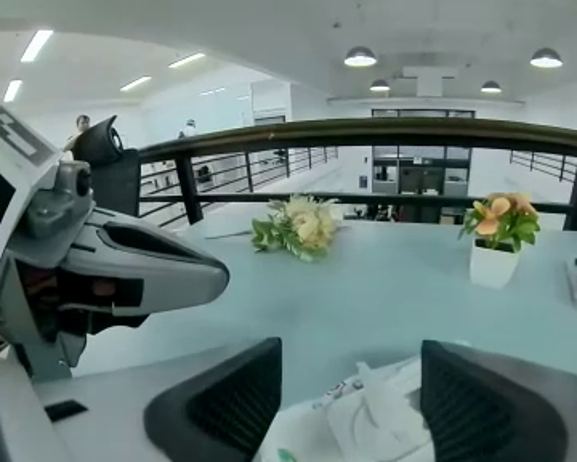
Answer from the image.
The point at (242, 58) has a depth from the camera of 3.4 metres.
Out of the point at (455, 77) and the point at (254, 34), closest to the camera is the point at (254, 34).
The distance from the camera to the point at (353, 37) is 3.8 metres.
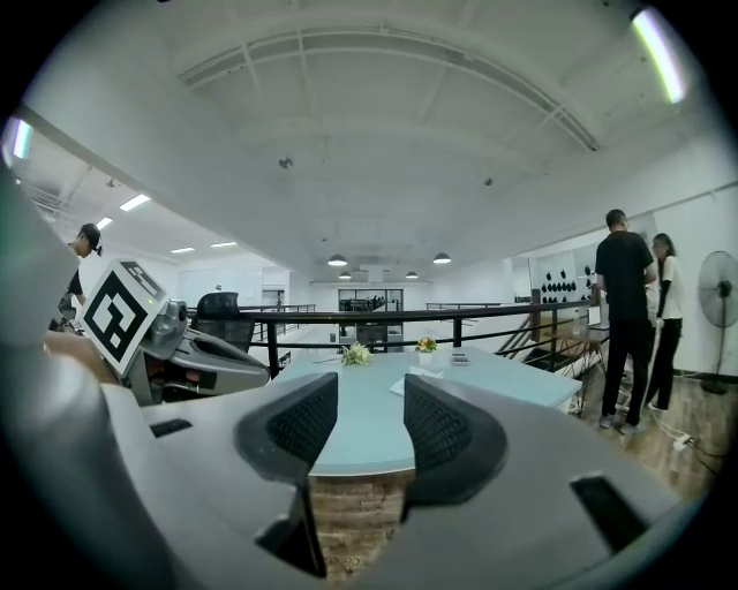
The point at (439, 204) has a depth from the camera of 3.7 metres.
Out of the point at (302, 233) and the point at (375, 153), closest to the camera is the point at (375, 153).
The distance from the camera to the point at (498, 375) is 0.6 metres.
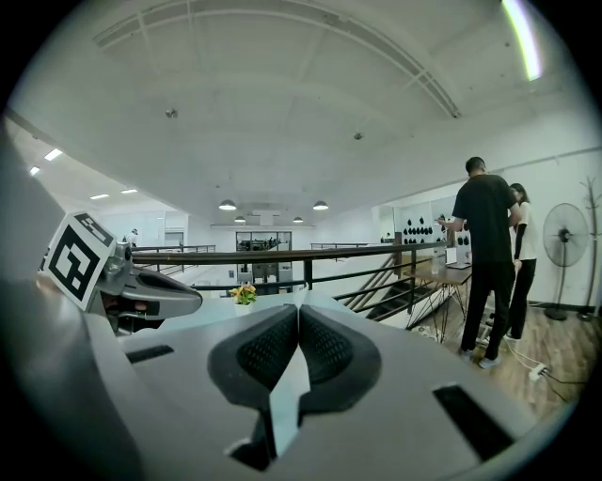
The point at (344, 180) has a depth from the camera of 4.5 metres.
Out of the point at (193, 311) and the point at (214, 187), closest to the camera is the point at (193, 311).
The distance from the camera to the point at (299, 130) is 2.6 metres.
